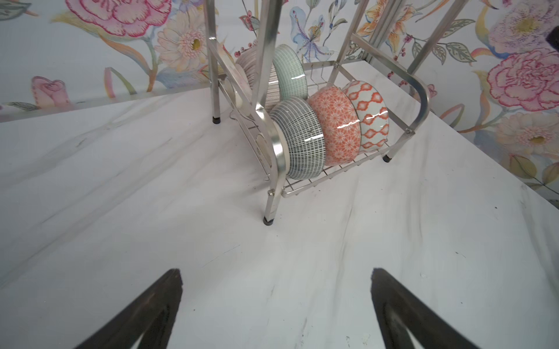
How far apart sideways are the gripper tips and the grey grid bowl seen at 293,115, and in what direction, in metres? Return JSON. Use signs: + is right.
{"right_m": 0.023}

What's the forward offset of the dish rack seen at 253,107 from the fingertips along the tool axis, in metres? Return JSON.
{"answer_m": 0.163}

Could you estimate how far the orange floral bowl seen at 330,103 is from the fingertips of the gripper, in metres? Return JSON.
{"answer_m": 0.222}

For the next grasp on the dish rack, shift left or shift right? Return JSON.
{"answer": "left"}

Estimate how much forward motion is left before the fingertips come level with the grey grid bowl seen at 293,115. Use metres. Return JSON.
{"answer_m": 0.174}

